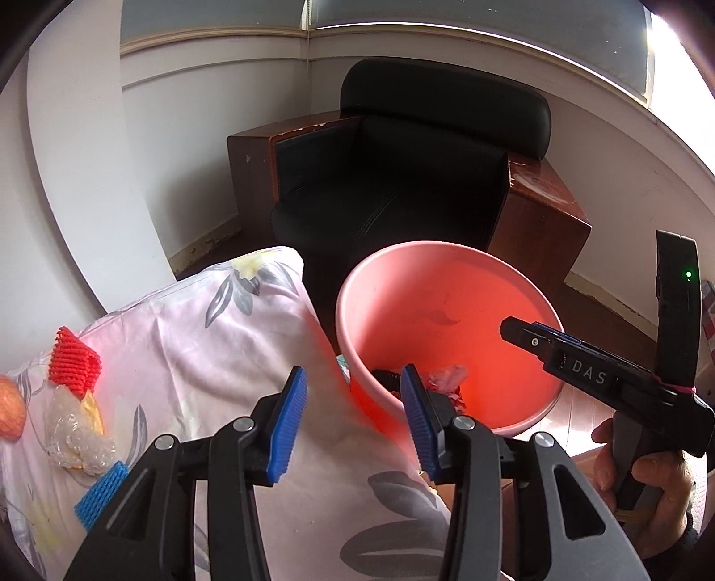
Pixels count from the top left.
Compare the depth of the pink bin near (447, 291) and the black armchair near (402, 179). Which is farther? The black armchair, I'd say.
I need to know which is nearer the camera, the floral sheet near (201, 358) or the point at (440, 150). Pretty sure it's the floral sheet near (201, 358).
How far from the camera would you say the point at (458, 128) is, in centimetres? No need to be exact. About 77 centimetres from the camera.
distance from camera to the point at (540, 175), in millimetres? Its depth is about 528 millimetres.
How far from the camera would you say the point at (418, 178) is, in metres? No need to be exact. Its depth is about 0.87 metres.
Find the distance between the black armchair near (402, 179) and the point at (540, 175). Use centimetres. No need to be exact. roughly 45 centimetres
